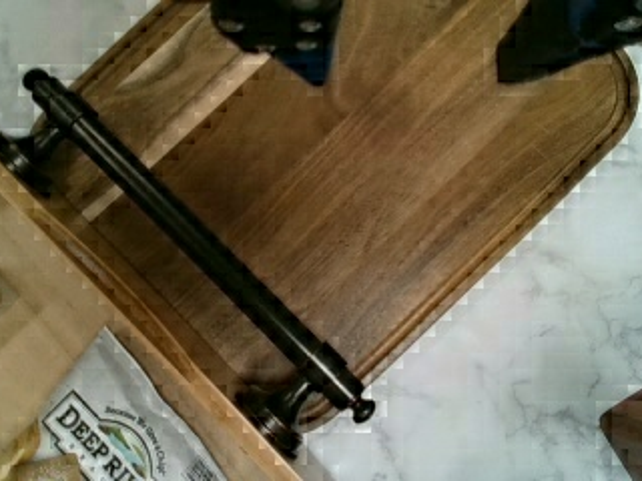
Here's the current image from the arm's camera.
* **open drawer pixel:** [5, 347]
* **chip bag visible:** Yes.
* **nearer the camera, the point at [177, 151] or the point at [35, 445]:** The point at [35, 445].
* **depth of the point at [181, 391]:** 16.2 inches.
